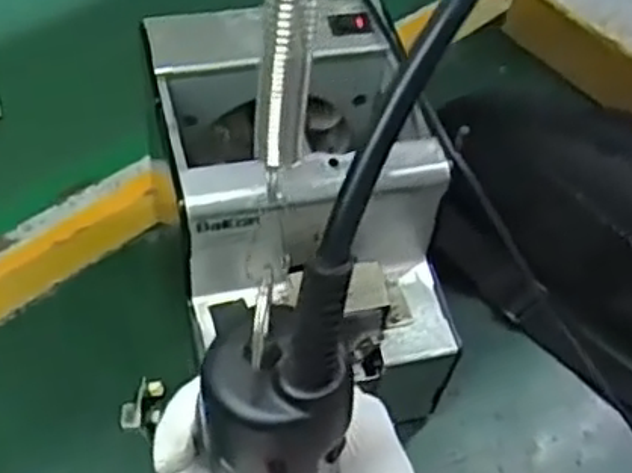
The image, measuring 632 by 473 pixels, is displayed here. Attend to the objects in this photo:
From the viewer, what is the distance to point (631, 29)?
0.649 meters

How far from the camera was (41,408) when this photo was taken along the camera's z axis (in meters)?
0.476

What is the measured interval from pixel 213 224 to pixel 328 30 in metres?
0.120

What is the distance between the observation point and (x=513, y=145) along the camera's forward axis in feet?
1.750

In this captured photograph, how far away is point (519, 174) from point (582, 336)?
10.4cm

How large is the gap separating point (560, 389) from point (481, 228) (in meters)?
0.105

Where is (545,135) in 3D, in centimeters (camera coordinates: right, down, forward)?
(13.2, -5.7, 52.2)

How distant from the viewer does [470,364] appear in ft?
1.656

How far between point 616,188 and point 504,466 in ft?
0.559

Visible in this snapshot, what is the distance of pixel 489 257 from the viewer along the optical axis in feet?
1.765

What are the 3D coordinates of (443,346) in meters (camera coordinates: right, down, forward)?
(0.061, 0.053, 0.423)

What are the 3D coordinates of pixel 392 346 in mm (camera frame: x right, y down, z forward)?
(37, 53, 422)

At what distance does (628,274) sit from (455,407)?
5.18 inches

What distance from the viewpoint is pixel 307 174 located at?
39.7 centimetres

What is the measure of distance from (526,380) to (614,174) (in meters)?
0.126

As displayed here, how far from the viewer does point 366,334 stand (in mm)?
414

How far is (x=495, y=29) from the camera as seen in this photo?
0.669m

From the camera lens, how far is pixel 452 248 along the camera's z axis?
0.529 m
